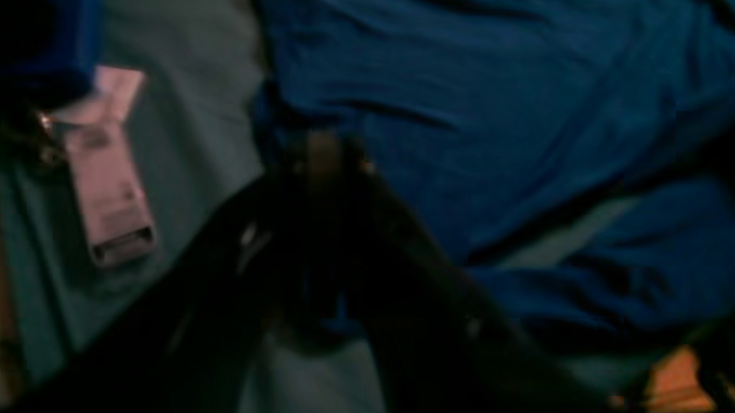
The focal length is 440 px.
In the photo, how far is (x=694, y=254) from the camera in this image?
1.270ft

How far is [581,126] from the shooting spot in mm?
437

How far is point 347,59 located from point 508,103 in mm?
163

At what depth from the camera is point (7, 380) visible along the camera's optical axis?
275 millimetres

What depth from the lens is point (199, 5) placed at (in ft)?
1.496

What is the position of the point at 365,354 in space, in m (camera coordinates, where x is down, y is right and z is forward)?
(0.107, -0.003, 0.323)

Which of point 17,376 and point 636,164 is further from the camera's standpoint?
point 636,164

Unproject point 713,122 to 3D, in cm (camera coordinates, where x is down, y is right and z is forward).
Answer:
(-8.1, 32.7, 45.3)

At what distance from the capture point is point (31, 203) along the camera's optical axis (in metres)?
0.328

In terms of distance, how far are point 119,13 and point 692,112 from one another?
0.584 metres

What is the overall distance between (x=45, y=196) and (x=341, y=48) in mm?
305

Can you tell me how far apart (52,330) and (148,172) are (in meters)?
0.140

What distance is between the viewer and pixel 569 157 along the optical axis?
419 mm

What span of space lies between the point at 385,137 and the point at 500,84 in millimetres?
137

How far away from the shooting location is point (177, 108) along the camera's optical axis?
1.280ft

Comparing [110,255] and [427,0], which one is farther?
[427,0]

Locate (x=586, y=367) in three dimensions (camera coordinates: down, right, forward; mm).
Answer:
(119, 160, 345)

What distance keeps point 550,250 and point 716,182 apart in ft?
0.566

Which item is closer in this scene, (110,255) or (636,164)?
(110,255)

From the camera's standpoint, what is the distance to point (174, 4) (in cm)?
45.1

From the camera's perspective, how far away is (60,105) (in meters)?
0.370
